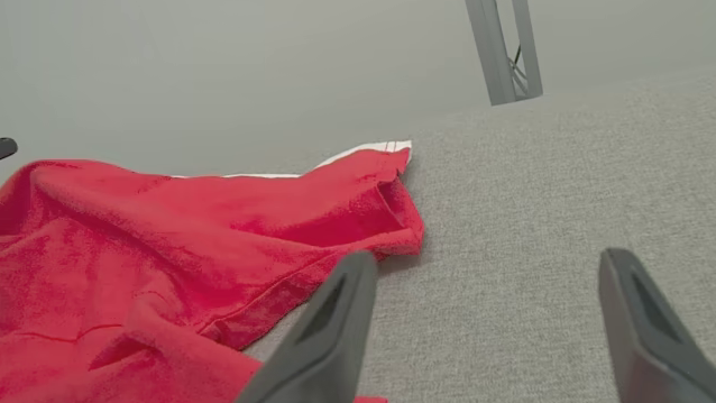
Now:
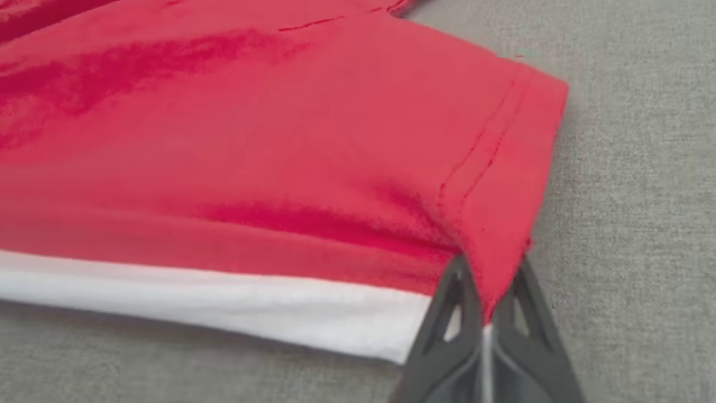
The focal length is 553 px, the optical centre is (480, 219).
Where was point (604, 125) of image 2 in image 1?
[557, 157]
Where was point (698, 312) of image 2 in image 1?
[620, 216]
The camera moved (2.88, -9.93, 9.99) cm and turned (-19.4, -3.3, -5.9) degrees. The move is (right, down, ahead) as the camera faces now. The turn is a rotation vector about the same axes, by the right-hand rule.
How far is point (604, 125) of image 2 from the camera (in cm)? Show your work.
Match in image 1: (557, 157)
Lens distortion: small
Corrected for the turn = (557, 157) rotated by (19.4, 3.3, 5.9) degrees = (617, -38)
Parallax in y = -38 − 125 = -163 px
Pixels from centre = -38 − 219 = -257 px
Depth = (focal length × move down − pixels from centre × move ahead) / parallax = (553 × (-9.93) − (-257) × 9.99) / (-163) = (-5491.29 − (-2567.43)) / (-163) = -2923.86 / (-163) = 17.9 cm
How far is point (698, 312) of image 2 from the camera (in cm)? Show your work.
Match in image 1: (620, 216)
Lens distortion: small
Corrected for the turn = (620, 216) rotated by (19.4, 3.3, 5.9) degrees = (674, 37)
Parallax in y = 37 − 312 = -275 px
Pixels from centre = 37 − 219 = -182 px
Depth = (focal length × move down − pixels from centre × move ahead) / parallax = (553 × (-9.93) − (-182) × 9.99) / (-275) = (-5491.29 − (-1818.18)) / (-275) = -3673.11 / (-275) = 13.4 cm
